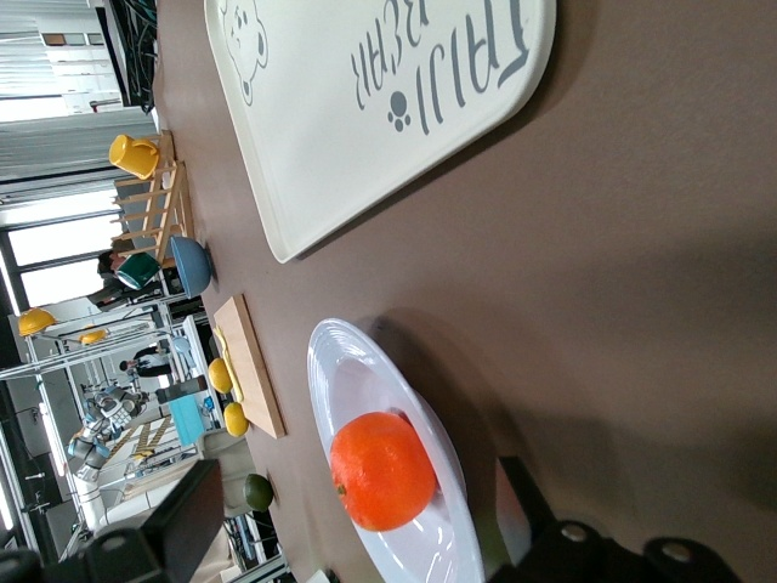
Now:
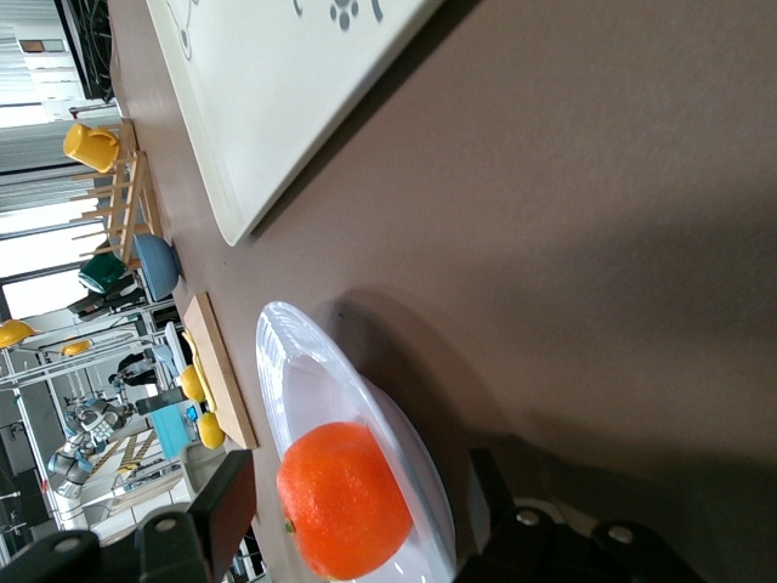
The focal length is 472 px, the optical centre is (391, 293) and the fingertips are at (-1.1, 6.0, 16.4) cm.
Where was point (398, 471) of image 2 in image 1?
[430, 449]
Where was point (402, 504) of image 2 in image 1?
[430, 474]
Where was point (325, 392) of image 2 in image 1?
[366, 389]
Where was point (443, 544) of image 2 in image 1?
[464, 502]
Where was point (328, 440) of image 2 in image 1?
[371, 425]
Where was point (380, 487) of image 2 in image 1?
[412, 461]
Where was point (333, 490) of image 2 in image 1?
[376, 462]
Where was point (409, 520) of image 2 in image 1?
[435, 485]
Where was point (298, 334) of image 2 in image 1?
[349, 344]
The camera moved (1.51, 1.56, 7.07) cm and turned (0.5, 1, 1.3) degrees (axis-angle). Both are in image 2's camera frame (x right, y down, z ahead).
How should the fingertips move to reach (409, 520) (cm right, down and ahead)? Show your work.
Match in image 1: (435, 485)
Lens distortion: small
Corrected for the turn = (435, 485) rotated by (-0.5, -1, -1.3) degrees = (431, 489)
Disparity in y = 489 - 520 = -31 px
Pixels from centre = 489 - 293 = 196 px
Depth = (focal length * move down - pixels from centre * move ahead) / disparity = (472 * 1.56 - 196 * 7.07) / (-31) = (736.32 - 1385.72) / (-31) = -649.4 / (-31) = 20.9 cm
Right of the camera = (x - centre x) * depth / focal length = (409 - 391) * 20.9 / 472 = 0.8 cm
Down from the camera = (y - centre y) * depth / focal length = (520 - 293) * 20.9 / 472 = 10.1 cm
Offset = (right, down, depth) - fingertips = (0.8, 10.1, 20.9) - (-1.1, 6.0, 16.4) = (1.9, 4.1, 4.5) cm
If I closed now, would that point be between the fingertips? no
